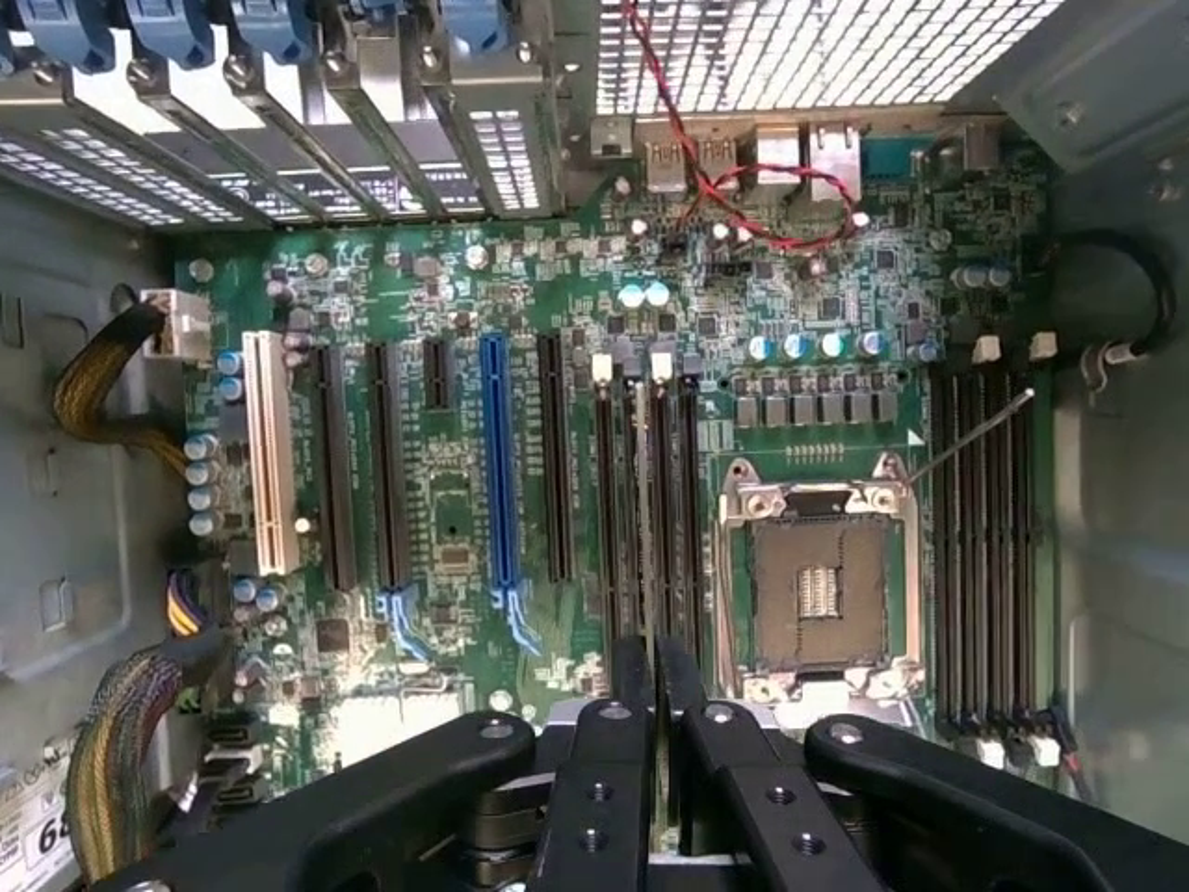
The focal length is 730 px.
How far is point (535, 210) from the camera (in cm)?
26.0
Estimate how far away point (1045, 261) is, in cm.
26.7
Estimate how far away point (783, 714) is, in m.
0.274
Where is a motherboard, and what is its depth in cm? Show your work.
Location: (489, 450)
Opposite edges: (190, 501), (1043, 423)
Span in pixels = √((1043 − 190)² + (501 − 423)²) = 857 px
Physical span ≈ 31.7 cm
Distance from the camera = focal length × physical span / span in pixels = 730 × 31.7 / 857 = 27.0 cm
